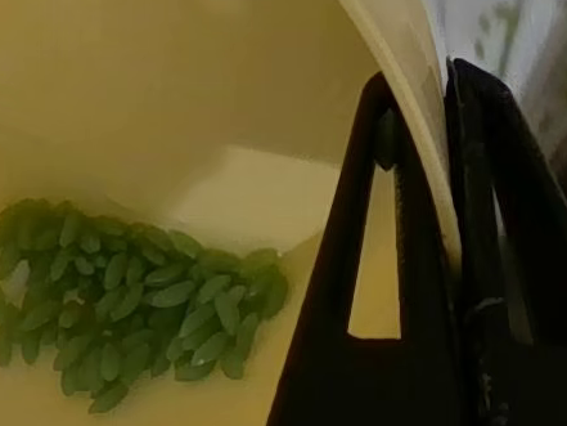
Of pixel column 48, row 247 and pixel column 178, row 40, nearest the camera position is pixel column 178, row 40.
Along the camera's viewing axis, pixel column 232, row 245 is 19 centimeters out.
Pixel column 257, row 180 sits 18 centimeters from the camera.
In camera coordinates, pixel column 251, row 319 has a depth of 18 centimeters.
The range from the camera to pixel column 17, row 83 is 19 centimeters.
Pixel column 259, row 143 has a depth from the camera of 18 centimeters.
